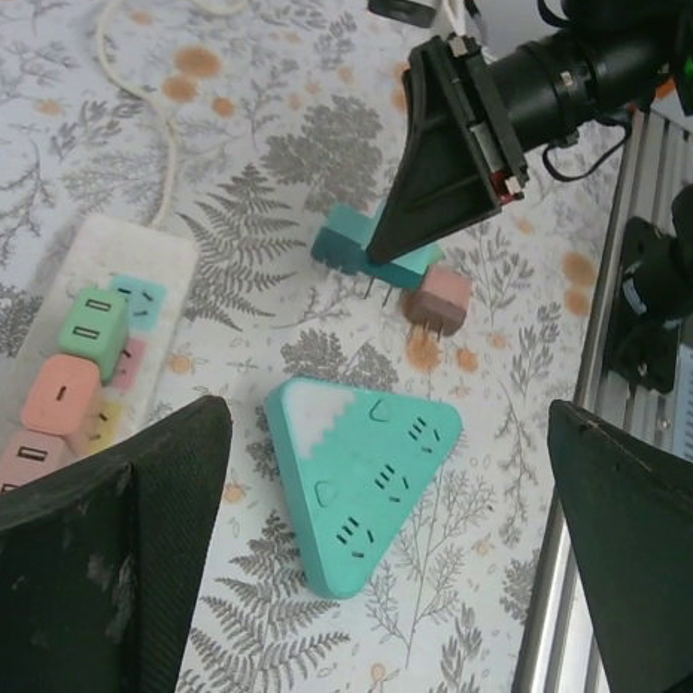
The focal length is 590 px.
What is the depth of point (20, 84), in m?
0.46
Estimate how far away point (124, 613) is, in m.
0.09
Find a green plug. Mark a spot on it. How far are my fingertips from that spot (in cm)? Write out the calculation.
Where the fingertips would meet: pixel (386, 410), depth ≈ 14.9 cm
Green plug: pixel (97, 324), depth ≈ 31.5 cm
Forward = object depth − fingertip depth = 31.5 − 14.9 = 16.6 cm
Right of the fingertips ≈ -15.5 cm
Down from the fingertips ≈ -2.5 cm
Total distance = √(forward² + right² + down²) = √(16.6² + (-15.5)² + (-2.5)²) = 22.8 cm
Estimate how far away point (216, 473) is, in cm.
13.8
